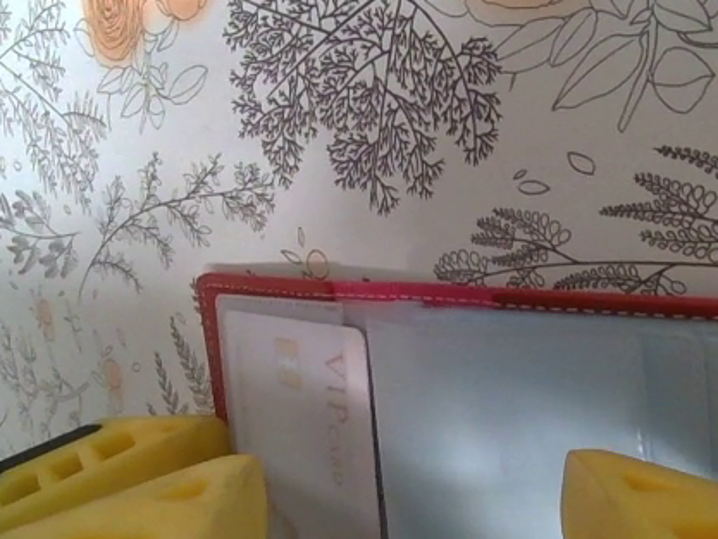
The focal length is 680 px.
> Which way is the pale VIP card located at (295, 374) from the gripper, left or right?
Left
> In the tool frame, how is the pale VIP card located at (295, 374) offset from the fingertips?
Left 2.7 centimeters, down 2.9 centimeters, forward 6.3 centimeters
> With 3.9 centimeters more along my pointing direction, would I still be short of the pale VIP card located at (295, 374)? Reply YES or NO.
YES
